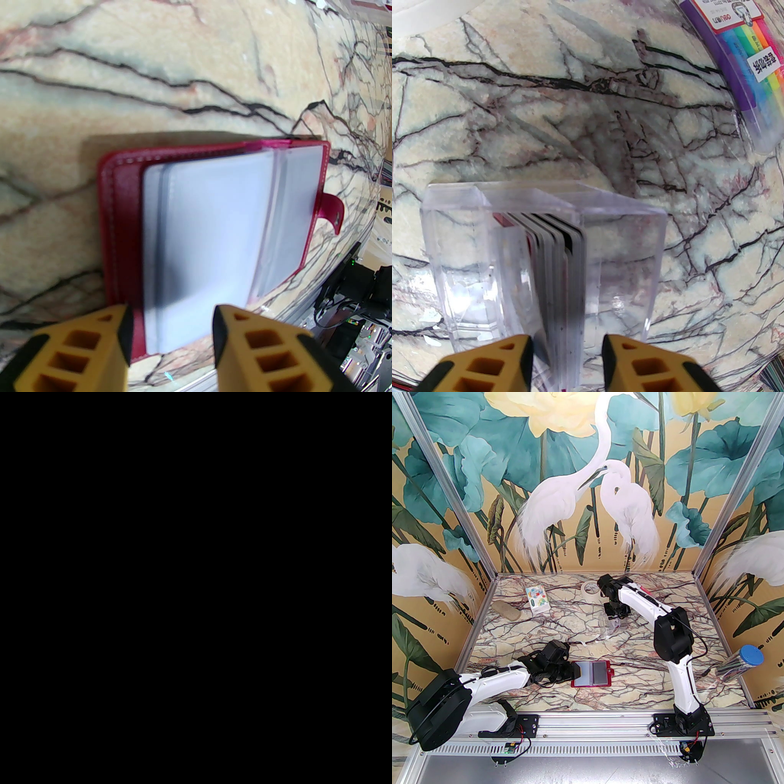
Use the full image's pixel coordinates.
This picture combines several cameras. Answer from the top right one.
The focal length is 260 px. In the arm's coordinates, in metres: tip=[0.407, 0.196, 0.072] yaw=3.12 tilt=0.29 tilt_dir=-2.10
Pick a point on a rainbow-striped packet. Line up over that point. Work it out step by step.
Rainbow-striped packet: at (755, 69)
Spot straight below the gripper: (558, 252)
Gap right in the image ≈ 0.148 m
Gap up in the image ≈ 0.131 m
Image right, in the arm's axes = (cos(yaw), sin(yaw)) = (cos(3.12), sin(3.12)) = (-1.000, 0.022)
Image up, in the arm's axes = (-sin(yaw), cos(yaw)) = (-0.022, -1.000)
Move = gap right × image right + gap up × image up = 0.148 × (-1.000, 0.022) + 0.131 × (-0.022, -1.000) = (-0.151, -0.128) m
Target = tip + move = (0.407, 0.196) + (-0.151, -0.128) = (0.256, 0.068) m
Length of the move = √((-0.151)² + (-0.128)²) = 0.198 m
Lined up before moving (within 0.02 m)? 0.198 ≥ 0.02, so no
